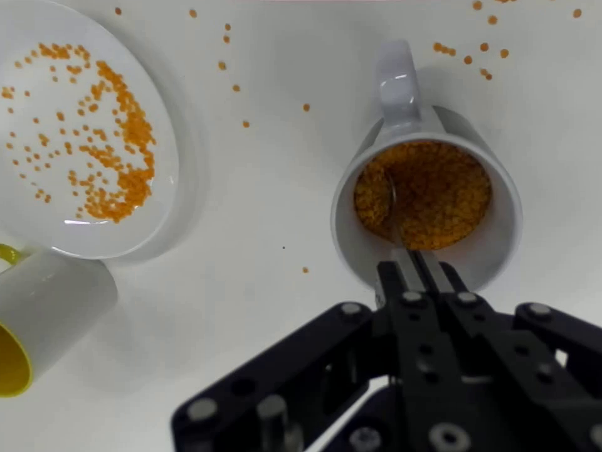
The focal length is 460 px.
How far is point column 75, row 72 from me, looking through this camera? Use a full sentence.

From where the picture was taken, point column 75, row 72 is about 32.5 cm away.

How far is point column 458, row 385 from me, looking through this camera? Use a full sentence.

From where the picture was taken, point column 458, row 385 is about 8.6 cm away.

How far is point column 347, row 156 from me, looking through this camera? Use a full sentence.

From where the picture was taken, point column 347, row 156 is about 30.4 cm away.

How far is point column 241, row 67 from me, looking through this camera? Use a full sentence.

From where the picture was taken, point column 241, row 67 is about 29.7 cm away.

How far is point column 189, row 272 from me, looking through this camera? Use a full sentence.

From where the picture was taken, point column 189, row 272 is about 37.6 cm away.

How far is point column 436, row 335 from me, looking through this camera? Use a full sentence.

From where the picture was taken, point column 436, row 335 is about 10.3 cm away.

